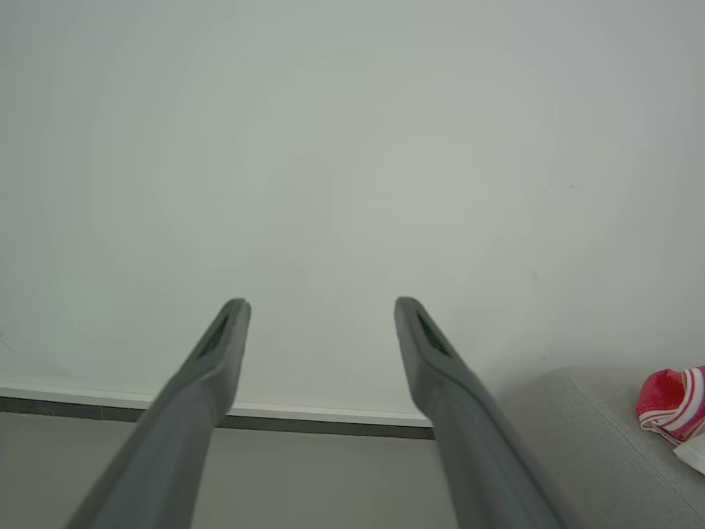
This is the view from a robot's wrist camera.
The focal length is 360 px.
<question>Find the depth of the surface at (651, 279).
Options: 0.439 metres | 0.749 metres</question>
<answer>0.749 metres</answer>
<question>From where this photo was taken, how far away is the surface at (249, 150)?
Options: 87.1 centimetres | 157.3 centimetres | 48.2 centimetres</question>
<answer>48.2 centimetres</answer>
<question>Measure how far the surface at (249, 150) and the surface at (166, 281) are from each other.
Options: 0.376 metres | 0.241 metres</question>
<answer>0.241 metres</answer>
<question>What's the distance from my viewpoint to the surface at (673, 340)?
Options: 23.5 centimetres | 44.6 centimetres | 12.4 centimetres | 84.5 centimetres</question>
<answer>84.5 centimetres</answer>
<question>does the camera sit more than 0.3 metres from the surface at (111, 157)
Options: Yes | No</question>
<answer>Yes</answer>
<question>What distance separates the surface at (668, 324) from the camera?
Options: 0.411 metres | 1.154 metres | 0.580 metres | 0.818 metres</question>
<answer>0.818 metres</answer>
